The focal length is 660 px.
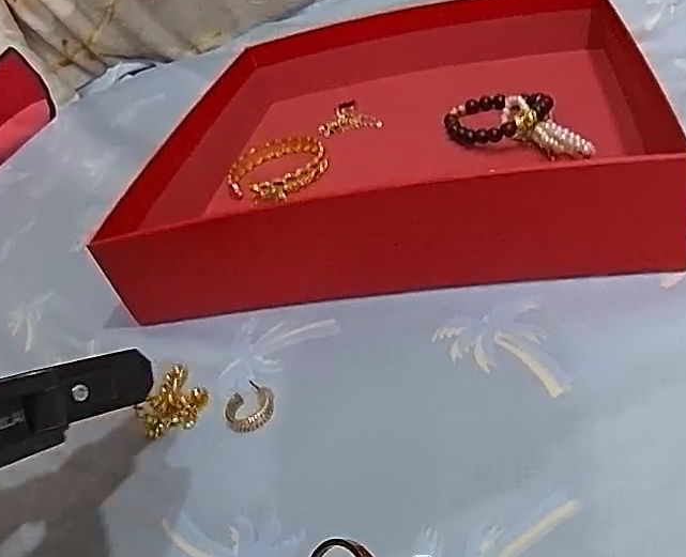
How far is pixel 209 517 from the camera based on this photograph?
0.20 m

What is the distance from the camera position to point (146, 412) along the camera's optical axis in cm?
24.6

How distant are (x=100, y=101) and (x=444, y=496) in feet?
1.74

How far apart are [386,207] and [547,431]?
0.10 m

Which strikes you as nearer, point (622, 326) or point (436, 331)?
point (622, 326)

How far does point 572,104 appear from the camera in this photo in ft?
1.14

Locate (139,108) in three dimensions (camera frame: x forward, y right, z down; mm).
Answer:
(536, -171, -150)

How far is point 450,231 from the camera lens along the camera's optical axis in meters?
0.23

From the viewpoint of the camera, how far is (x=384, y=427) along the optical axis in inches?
8.13

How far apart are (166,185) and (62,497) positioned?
0.558 ft

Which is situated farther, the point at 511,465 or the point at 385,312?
the point at 385,312

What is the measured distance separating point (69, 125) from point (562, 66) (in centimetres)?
42.1

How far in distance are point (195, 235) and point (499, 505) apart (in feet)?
0.51

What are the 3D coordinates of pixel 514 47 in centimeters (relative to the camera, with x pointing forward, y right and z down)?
(41.1, 10.9, -15.6)

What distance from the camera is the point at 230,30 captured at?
2.106 ft

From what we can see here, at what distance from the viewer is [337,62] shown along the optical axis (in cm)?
44.3

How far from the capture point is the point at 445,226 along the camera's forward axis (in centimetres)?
23.4

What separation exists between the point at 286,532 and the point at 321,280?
0.11 m

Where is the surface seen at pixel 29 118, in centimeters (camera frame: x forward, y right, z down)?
(60.6, -31.2, -17.5)

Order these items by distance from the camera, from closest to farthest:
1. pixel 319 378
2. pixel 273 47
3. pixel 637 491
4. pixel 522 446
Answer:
1. pixel 637 491
2. pixel 522 446
3. pixel 319 378
4. pixel 273 47

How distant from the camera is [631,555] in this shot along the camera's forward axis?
146 millimetres

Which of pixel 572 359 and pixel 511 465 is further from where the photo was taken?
pixel 572 359

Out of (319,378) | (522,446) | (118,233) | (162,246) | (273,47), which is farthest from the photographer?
(273,47)
